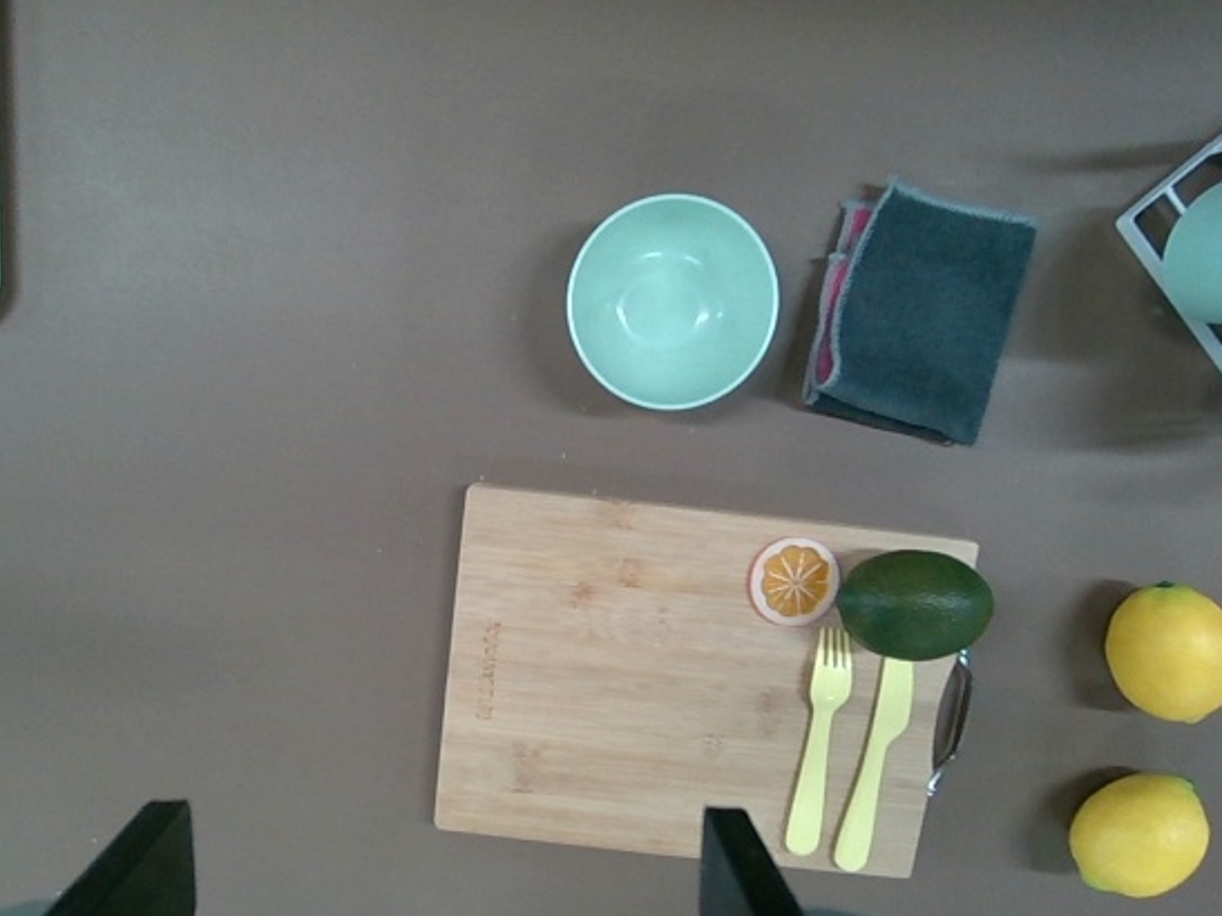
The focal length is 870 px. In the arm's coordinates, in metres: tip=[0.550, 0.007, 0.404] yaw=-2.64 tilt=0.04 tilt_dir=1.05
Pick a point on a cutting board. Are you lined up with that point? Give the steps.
Cutting board: at (624, 693)
Going straight down, the gripper lands at: (511, 522)
Gap right in the picture ≈ 0.073 m
Gap up in the picture ≈ -0.114 m
Picture right, in the arm's axes = (cos(yaw), sin(yaw)) = (cos(-2.64), sin(-2.64)) = (-0.877, -0.481)
Picture up, in the arm's axes = (-sin(yaw), cos(yaw)) = (0.481, -0.877)
Move = gap right × picture right + gap up × picture up = 0.073 × (-0.877, -0.481) + (-0.114) × (0.481, -0.877) = (-0.119, 0.065) m
Target = tip + move = (0.550, 0.007) + (-0.119, 0.065) = (0.431, 0.072) m
Distance to move = √((-0.119)² + 0.065²) = 0.136 m
Lined up (within 0.02 m)? 0.136 ≥ 0.02, so no
